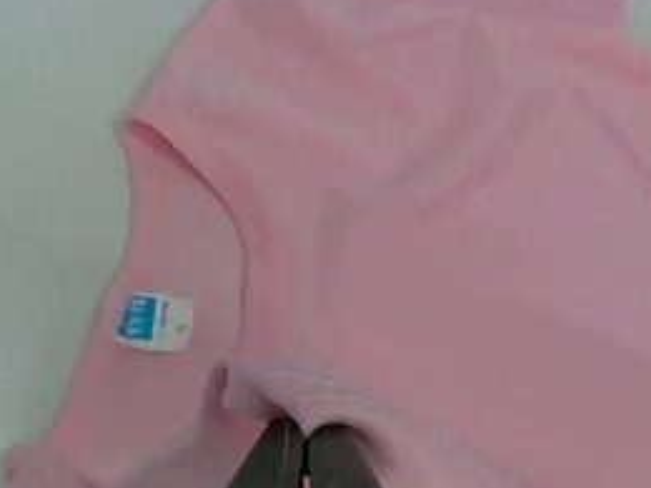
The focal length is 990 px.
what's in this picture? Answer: A close-up of a pink garment on a pale surface, with dark gripper fingers holding a fold of its fabric.
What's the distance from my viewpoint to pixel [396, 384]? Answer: 40.9 centimeters
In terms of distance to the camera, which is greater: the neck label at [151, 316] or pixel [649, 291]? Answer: Pixel [649, 291]
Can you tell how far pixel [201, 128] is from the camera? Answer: 43.4 centimeters
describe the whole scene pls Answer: A pink garment is spread over a pale surface and fills most of the view, with its neck opening and a small white and blue label on the left. At the bottom, two dark gripper fingers are closed on a raised fold of the fabric.
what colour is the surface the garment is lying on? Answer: It's a pale greyish white.
